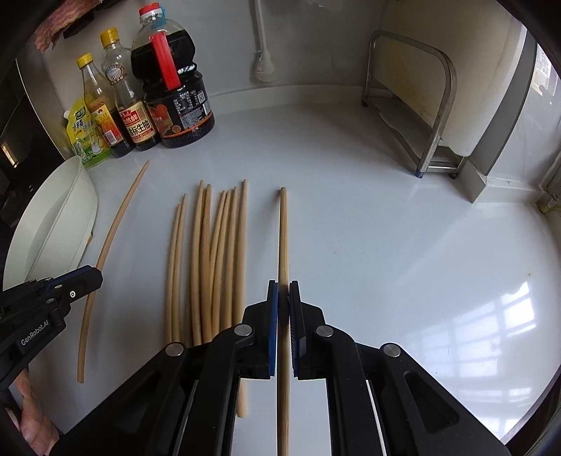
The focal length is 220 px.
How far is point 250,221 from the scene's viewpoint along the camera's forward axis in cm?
21.8

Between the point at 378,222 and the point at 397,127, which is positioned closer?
the point at 378,222

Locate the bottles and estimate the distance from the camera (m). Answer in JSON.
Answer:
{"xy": [140, 122], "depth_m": 0.275}

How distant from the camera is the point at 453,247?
18.3 cm

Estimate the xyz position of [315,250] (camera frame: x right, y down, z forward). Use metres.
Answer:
(0.031, 0.011, 0.196)

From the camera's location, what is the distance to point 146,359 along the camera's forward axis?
148 millimetres

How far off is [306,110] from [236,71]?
15.2 centimetres

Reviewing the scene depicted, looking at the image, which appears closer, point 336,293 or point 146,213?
point 336,293

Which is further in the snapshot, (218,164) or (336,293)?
(218,164)

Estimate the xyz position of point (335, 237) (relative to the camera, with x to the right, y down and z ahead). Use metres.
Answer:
(0.051, -0.002, 0.202)

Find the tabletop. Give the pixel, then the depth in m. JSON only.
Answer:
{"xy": [386, 228], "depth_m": 0.203}

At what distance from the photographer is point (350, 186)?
0.770 ft

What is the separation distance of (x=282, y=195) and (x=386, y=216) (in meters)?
0.113

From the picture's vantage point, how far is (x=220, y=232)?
0.683ft

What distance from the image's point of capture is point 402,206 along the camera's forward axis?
0.216 m

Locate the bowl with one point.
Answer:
(84, 196)

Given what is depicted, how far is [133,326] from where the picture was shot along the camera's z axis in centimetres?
16.5

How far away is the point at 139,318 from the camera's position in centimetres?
16.9

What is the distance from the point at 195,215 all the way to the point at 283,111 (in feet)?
0.841

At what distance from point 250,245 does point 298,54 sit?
0.339 metres
